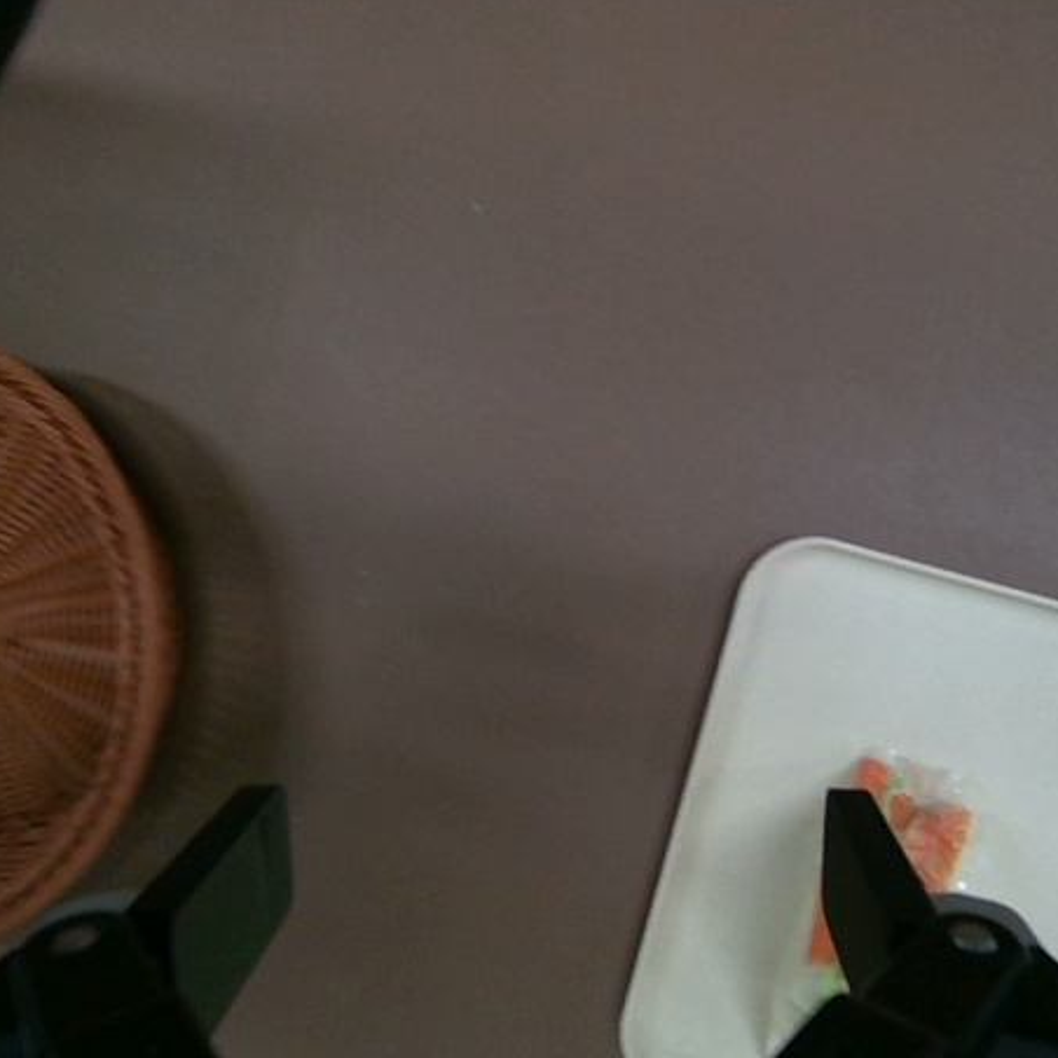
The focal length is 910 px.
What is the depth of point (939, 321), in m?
0.40
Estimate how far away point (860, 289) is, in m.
0.40
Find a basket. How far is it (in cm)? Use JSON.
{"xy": [24, 591], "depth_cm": 44.7}
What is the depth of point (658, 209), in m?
0.42
